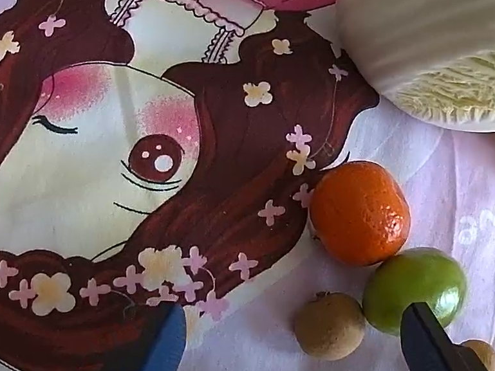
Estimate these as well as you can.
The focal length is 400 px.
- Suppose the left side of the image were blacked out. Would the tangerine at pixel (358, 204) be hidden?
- no
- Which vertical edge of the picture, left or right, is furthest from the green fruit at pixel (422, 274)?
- left
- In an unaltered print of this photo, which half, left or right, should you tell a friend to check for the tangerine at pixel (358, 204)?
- right
